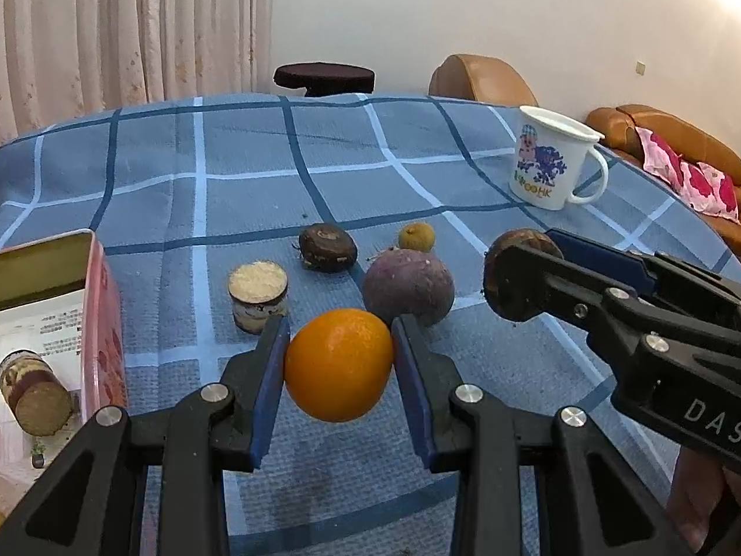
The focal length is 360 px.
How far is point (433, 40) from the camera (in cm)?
217.2
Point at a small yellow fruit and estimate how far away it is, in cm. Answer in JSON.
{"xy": [416, 237], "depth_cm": 25.4}
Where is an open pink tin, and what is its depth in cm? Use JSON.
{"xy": [103, 321], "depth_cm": 14.9}
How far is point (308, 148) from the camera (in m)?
0.390
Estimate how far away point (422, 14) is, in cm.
208.6
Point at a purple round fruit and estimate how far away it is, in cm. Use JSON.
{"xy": [409, 287], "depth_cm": 17.5}
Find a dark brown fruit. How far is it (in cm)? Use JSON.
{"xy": [328, 248], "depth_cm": 23.0}
